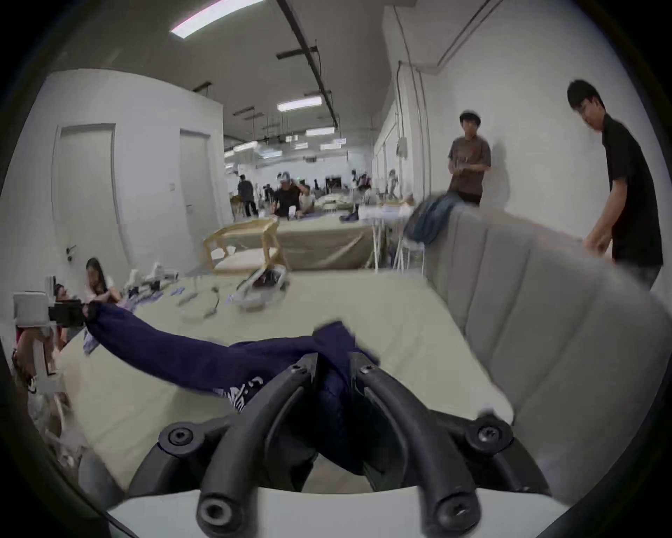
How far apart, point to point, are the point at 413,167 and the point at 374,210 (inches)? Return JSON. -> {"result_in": 98.8}
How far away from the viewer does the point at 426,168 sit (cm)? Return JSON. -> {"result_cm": 302.4}
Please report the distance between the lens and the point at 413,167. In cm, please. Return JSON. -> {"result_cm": 303.7}
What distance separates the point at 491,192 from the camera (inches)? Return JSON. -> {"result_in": 66.7}
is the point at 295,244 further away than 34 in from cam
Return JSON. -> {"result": true}
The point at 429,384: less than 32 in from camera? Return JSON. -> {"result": true}
